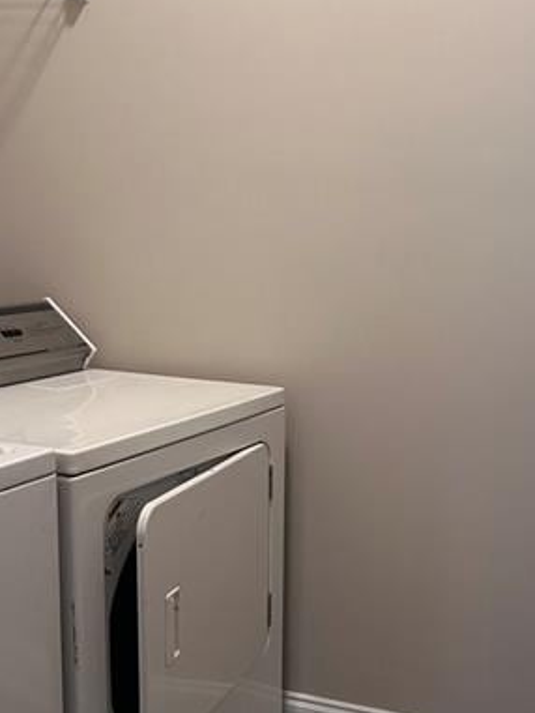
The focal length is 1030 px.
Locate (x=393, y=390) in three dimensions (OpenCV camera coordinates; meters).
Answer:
(0.27, 0.07, 2.21)

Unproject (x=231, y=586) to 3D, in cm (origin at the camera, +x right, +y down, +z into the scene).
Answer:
(-7, 46, 204)

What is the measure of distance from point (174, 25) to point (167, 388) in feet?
2.64

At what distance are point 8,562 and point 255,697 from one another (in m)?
0.89

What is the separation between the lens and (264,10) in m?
2.24

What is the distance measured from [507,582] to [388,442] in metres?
0.40

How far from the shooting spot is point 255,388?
2247 mm

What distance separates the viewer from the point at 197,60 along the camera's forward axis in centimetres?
233

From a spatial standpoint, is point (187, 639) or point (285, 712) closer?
point (187, 639)

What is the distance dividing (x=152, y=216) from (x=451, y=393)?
81 cm

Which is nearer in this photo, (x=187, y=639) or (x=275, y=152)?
(x=187, y=639)

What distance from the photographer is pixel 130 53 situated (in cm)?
240

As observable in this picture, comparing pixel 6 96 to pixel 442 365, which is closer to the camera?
pixel 442 365

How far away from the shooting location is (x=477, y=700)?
2.20 meters

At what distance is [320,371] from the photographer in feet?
7.50

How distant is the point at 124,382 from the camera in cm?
231

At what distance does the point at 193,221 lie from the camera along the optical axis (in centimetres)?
237

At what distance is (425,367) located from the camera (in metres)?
2.18

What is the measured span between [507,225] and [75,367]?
3.45 ft

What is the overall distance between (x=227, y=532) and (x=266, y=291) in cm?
58

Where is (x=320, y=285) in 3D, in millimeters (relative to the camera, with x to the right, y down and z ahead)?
(118, -153, 2257)
